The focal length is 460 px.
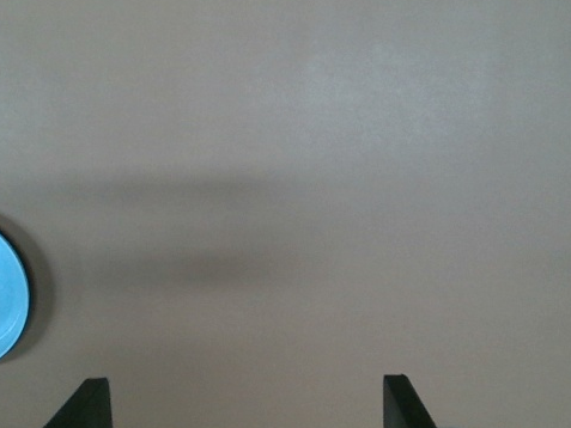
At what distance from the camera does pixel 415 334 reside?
540mm

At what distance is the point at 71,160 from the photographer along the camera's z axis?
51.4cm

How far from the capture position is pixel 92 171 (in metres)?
0.515

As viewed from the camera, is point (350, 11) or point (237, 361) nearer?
point (350, 11)

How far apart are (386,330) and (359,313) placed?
37 millimetres

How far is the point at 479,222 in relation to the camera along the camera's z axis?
517mm

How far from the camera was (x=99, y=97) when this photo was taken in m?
0.502

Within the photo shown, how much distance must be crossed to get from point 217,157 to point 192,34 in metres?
0.133

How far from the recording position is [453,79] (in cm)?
49.3

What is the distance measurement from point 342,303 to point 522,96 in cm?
29.8

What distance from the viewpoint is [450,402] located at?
0.553 metres

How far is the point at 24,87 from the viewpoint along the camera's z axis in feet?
1.645

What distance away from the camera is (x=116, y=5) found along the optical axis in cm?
48.6

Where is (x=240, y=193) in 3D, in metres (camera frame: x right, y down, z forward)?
(-0.051, -0.023, 0.517)

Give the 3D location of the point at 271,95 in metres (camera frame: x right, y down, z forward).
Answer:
(-0.016, -0.128, 0.499)

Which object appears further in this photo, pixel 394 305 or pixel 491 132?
pixel 394 305

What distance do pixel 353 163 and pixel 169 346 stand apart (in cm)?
30.3

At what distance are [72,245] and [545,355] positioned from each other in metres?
0.565

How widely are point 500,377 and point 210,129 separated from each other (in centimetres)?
44.3

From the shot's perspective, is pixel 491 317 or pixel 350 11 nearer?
pixel 350 11

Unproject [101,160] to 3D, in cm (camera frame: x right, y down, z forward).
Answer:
(-20.6, -6.0, 51.3)
